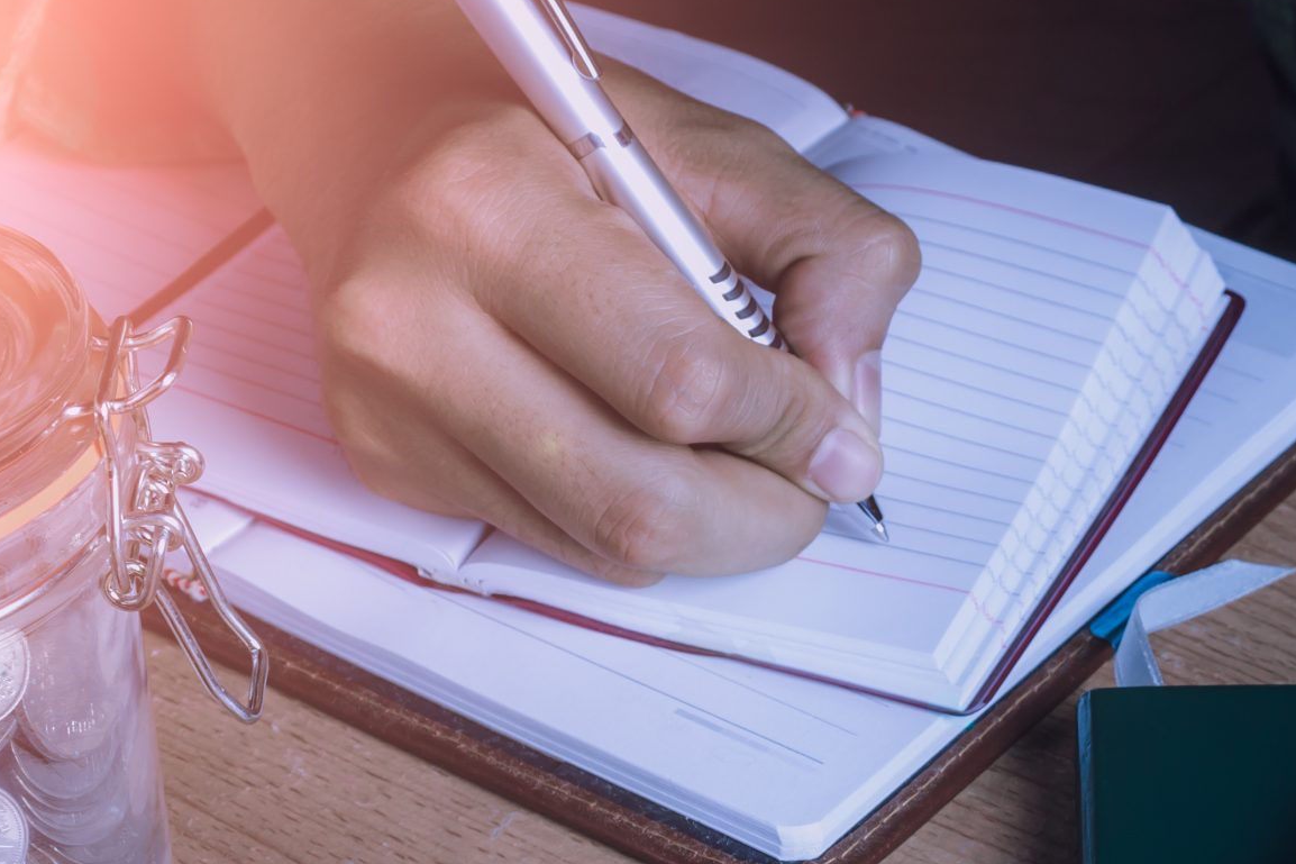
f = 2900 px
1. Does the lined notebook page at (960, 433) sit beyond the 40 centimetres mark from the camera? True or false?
true
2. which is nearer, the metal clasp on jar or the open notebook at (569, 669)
the metal clasp on jar
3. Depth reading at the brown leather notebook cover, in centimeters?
50.9 centimetres
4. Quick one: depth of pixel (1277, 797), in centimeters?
50.5 centimetres
